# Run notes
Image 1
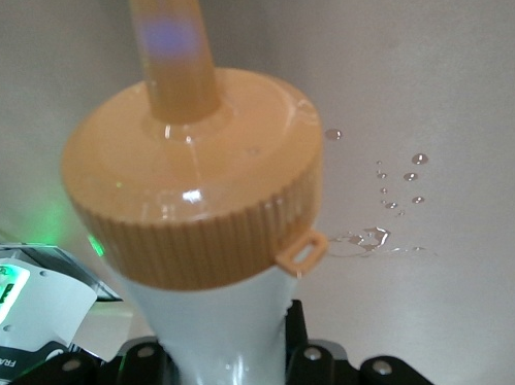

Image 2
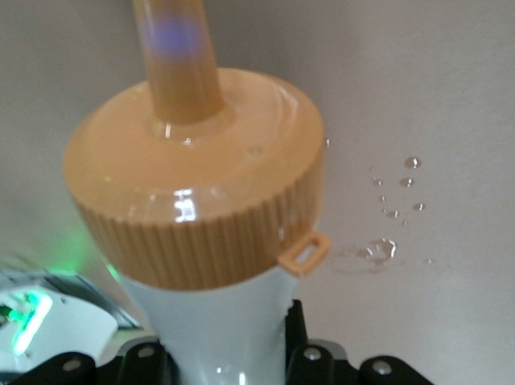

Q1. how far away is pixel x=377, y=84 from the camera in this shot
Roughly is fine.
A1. About 27 centimeters

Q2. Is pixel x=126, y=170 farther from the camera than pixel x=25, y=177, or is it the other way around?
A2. Pixel x=25, y=177

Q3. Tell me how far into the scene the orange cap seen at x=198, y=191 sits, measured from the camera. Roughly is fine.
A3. About 7 centimeters

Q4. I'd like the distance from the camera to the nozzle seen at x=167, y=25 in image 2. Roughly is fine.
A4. About 7 centimeters

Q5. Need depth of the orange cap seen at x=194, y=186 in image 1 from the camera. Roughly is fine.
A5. About 7 centimeters

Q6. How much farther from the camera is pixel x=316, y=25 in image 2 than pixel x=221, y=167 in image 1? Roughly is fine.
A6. 17 centimeters

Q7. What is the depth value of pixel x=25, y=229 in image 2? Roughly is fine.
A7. About 48 centimeters

